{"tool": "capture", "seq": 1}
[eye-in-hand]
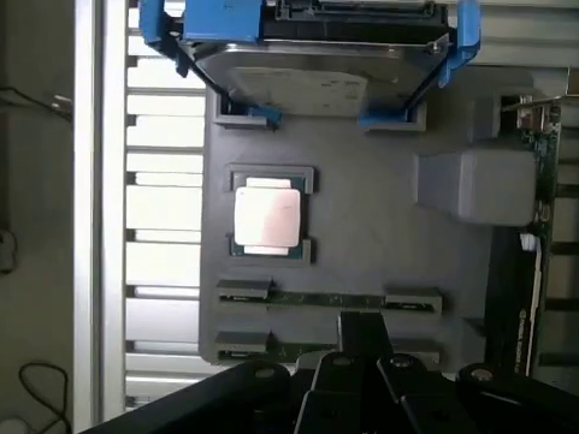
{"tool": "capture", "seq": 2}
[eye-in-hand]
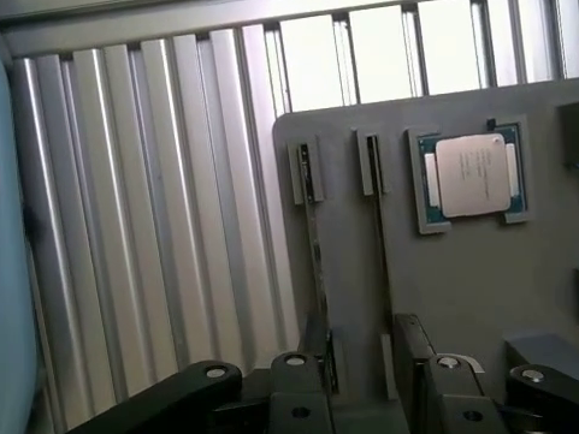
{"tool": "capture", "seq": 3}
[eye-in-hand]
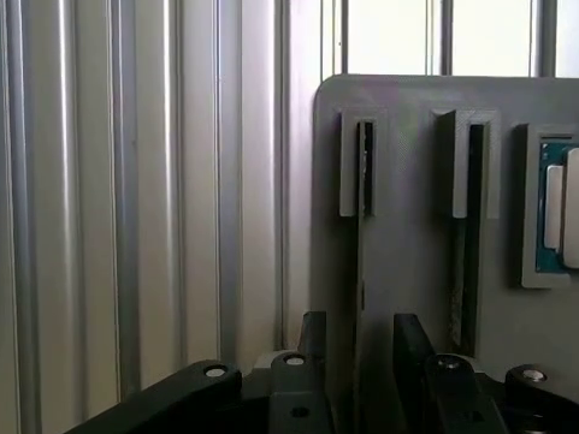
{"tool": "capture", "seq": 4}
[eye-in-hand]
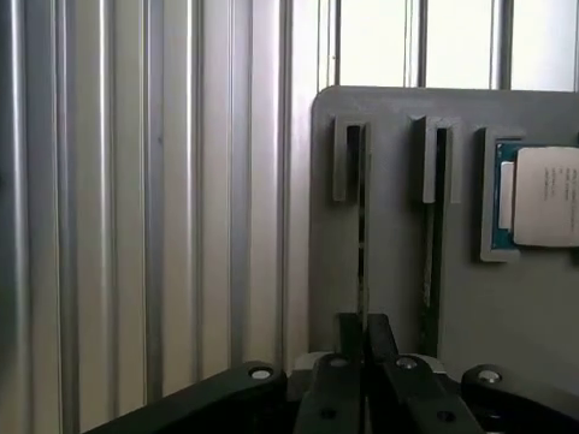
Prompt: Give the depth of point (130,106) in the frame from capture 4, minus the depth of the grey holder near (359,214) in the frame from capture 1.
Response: -9.5 cm

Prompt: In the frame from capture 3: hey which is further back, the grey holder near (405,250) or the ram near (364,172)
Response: the grey holder

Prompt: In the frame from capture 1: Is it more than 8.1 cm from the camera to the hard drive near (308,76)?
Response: yes

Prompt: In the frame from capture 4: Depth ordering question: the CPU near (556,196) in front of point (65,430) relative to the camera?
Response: yes

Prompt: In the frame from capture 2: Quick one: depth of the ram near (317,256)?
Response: approx. 26.8 cm

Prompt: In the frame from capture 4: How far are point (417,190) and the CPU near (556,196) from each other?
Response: approx. 5.9 cm

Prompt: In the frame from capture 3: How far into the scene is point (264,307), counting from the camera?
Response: approx. 18.7 cm

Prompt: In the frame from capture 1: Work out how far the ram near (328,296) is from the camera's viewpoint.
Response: approx. 32.2 cm

